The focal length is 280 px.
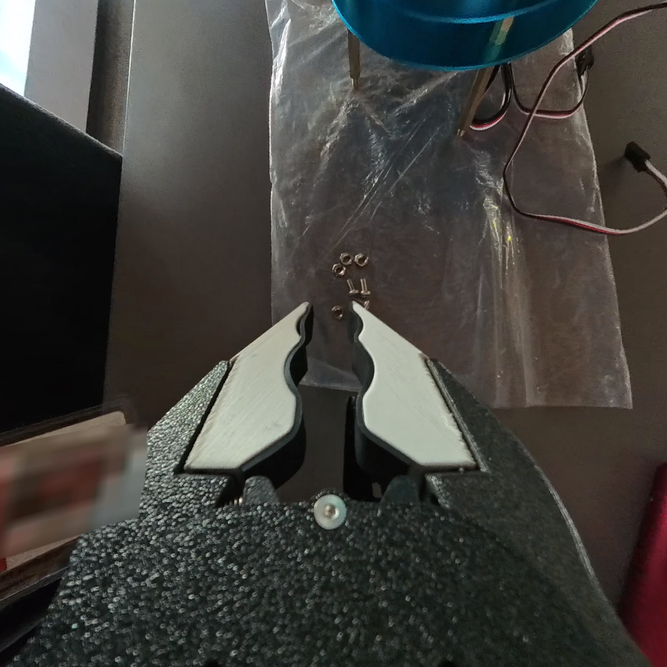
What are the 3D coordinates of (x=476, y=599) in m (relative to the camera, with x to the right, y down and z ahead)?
(0.021, 0.039, 0.041)

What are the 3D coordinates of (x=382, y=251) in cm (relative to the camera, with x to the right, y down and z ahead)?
(2.7, -4.6, 15.8)

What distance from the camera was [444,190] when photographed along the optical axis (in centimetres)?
15.7

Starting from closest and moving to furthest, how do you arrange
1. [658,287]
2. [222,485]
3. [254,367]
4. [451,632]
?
1. [451,632]
2. [222,485]
3. [254,367]
4. [658,287]

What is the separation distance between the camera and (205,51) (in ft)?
0.618

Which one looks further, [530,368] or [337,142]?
[337,142]

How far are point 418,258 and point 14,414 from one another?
23.0 cm

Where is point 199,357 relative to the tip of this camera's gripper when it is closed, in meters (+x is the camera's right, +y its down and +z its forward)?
(-0.078, 0.029, 0.013)

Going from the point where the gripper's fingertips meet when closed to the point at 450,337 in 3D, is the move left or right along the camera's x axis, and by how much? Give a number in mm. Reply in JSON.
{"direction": "right", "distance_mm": 62}

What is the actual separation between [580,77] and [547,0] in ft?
0.295

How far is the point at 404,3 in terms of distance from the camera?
0.099 metres

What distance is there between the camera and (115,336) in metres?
0.173

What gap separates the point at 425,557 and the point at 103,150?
0.876ft

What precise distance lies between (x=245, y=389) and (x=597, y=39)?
25.8 cm

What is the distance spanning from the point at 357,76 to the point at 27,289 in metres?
0.222

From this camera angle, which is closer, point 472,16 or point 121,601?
point 121,601

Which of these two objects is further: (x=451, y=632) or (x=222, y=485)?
(x=222, y=485)

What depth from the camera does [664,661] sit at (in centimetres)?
10.7

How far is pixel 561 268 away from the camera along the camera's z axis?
0.473 feet

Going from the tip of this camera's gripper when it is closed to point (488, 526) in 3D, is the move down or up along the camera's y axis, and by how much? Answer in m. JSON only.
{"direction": "down", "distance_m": 0.052}

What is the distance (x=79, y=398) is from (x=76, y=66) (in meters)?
2.193

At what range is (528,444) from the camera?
13.7 centimetres

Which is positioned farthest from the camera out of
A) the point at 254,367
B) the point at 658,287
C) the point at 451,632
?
the point at 658,287

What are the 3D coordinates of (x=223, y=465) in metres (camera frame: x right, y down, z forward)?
(-0.025, 0.030, 0.063)

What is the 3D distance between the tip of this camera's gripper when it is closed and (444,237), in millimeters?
72

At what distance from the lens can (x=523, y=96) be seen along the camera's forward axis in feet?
0.513

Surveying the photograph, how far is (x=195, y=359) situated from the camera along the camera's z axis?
0.542 ft
